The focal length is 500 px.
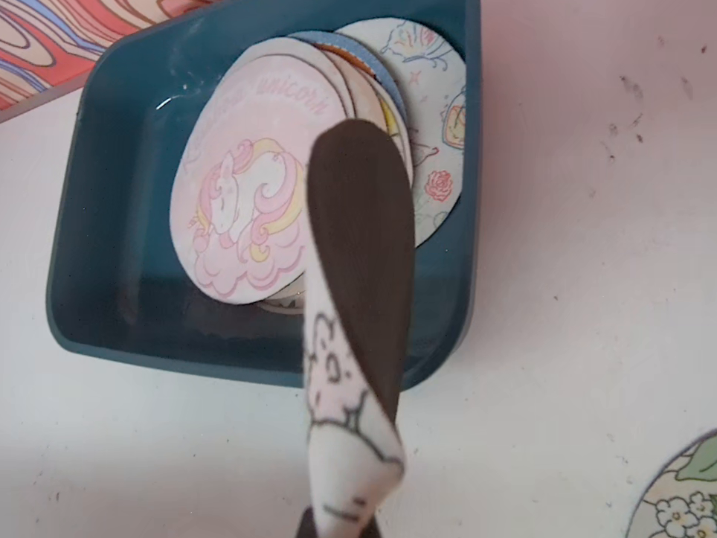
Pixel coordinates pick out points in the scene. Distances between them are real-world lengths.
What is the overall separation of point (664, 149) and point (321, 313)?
28.4cm

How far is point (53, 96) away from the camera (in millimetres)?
606

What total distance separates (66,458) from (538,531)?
1.335 ft

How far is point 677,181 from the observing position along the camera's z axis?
280 mm

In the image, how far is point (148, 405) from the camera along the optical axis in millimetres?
425

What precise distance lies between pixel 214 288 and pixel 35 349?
0.268 m

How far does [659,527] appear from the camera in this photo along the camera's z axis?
0.258 m

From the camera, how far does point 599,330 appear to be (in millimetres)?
285

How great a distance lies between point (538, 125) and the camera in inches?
12.63

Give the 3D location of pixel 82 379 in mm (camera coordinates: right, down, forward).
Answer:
(-260, 96, 468)

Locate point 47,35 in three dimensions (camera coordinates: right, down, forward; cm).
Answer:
(-34.0, -23.8, 52.6)

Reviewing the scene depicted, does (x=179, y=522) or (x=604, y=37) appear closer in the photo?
(x=604, y=37)

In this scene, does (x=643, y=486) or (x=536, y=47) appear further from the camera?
(x=536, y=47)

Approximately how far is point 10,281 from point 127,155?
0.226 meters

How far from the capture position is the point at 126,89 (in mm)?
447

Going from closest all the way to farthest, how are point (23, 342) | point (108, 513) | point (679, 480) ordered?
point (679, 480), point (108, 513), point (23, 342)

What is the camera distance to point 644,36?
0.302 metres

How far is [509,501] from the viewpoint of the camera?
291 mm

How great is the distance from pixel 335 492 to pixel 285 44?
36.1 cm

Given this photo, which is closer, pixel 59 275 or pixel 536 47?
pixel 536 47

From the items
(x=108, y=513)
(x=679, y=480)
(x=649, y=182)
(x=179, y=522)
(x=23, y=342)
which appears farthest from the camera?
(x=23, y=342)

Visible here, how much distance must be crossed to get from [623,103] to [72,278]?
42.7 cm

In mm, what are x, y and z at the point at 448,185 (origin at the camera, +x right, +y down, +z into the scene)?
(58, -52, 329)
